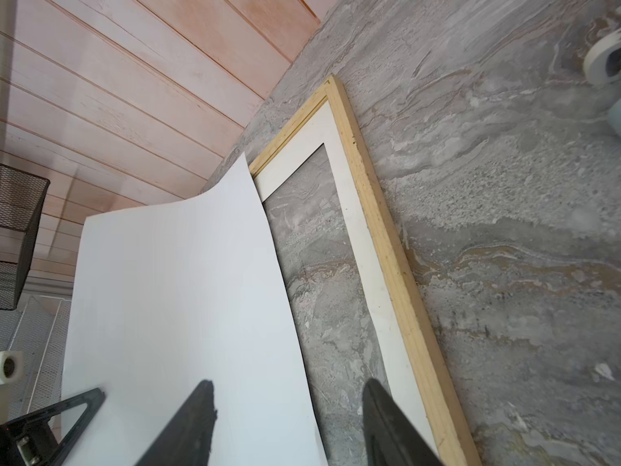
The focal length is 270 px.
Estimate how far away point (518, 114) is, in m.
0.18
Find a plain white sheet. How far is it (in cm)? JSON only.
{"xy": [182, 315], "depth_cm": 35.8}
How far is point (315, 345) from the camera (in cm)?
26.3
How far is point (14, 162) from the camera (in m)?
0.51
